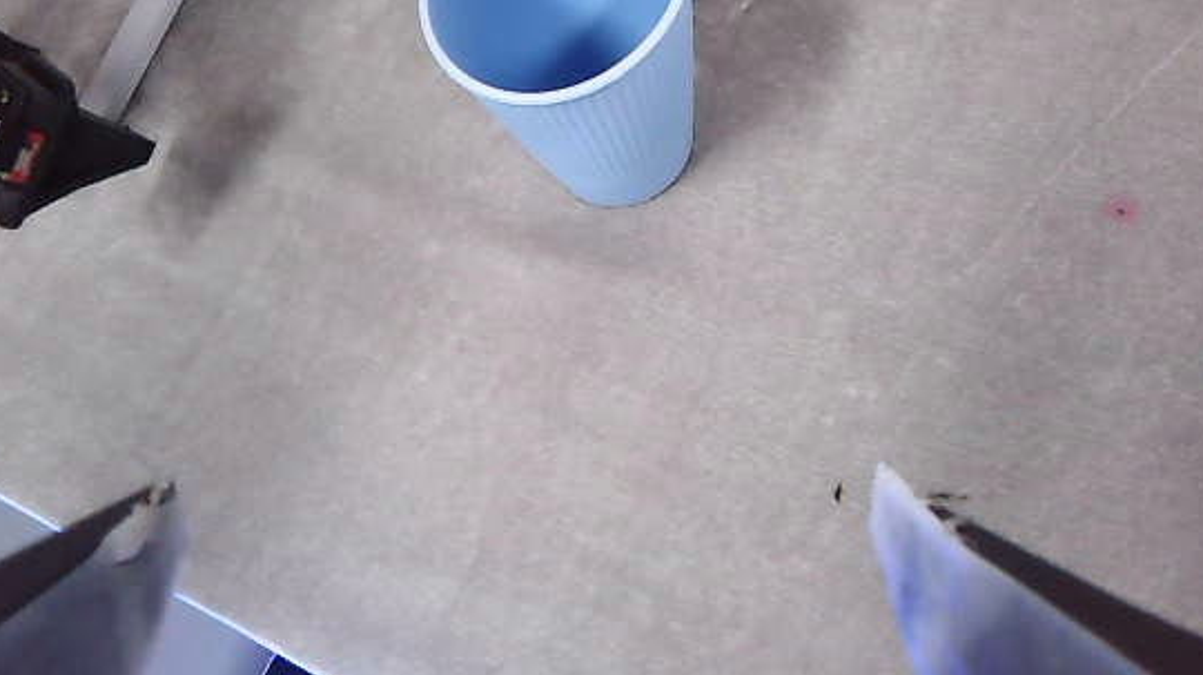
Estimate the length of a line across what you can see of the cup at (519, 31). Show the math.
Physical size ~ 7.9 cm
Endpoints: (424, 31), (691, 31)
Size in the image = 691 - 424 = 267 px
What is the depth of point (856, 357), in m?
0.343
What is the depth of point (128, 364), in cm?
42.1
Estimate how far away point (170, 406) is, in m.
0.410
